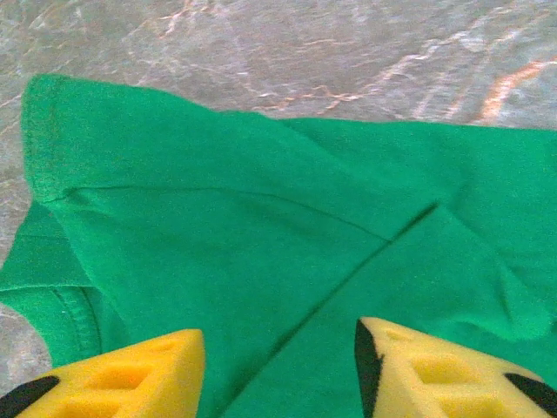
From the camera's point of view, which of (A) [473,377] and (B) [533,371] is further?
(B) [533,371]

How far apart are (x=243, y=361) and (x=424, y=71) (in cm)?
14.5

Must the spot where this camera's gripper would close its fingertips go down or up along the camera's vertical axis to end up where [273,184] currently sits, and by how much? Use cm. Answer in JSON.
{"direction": "up", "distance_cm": 4.5}

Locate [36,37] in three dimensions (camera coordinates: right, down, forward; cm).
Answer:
(-10.5, -7.6, 15.0)

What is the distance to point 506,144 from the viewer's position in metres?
0.142

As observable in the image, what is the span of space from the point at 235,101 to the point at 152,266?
0.079 metres

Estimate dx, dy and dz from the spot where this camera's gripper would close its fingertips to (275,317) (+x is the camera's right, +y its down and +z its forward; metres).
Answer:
(-0.001, 0.011, 0.051)

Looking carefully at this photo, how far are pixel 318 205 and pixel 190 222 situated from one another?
0.054 m

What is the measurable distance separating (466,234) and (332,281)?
59 mm

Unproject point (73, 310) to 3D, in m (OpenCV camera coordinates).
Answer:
(-0.086, 0.043, 0.146)

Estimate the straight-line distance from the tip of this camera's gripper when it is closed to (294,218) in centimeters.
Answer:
5.9

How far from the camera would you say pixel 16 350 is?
0.158 meters

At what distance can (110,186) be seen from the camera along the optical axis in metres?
0.144

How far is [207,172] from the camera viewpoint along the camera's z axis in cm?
14.3

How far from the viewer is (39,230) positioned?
0.485ft

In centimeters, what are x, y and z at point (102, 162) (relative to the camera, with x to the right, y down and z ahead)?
(-7.2, -2.0, 14.3)

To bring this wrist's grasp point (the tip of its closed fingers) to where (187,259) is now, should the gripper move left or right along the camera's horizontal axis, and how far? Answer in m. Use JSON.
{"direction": "left", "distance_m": 0.038}

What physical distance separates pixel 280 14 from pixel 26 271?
0.505 feet

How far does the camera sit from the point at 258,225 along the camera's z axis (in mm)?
144

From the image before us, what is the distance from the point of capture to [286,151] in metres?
0.140

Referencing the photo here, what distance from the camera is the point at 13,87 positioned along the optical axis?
15.2 centimetres

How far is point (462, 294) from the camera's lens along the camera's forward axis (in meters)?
0.139

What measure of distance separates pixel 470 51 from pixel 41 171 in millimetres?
190

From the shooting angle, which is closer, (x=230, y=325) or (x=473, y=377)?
(x=473, y=377)
